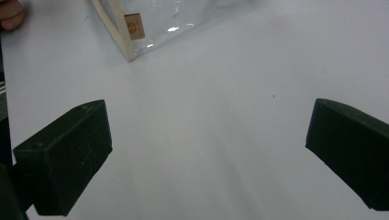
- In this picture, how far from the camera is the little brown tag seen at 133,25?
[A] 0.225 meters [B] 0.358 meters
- [A] 0.225 meters
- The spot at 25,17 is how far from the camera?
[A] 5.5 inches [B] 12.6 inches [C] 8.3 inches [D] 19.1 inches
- [B] 12.6 inches
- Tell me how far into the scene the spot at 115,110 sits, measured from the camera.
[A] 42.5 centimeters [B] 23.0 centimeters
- [B] 23.0 centimeters
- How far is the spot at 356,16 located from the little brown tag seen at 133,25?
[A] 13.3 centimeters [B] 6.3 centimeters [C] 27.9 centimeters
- [C] 27.9 centimeters
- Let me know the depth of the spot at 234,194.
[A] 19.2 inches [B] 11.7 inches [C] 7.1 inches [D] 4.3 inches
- [C] 7.1 inches
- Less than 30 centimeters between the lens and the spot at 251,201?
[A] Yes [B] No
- [A] Yes
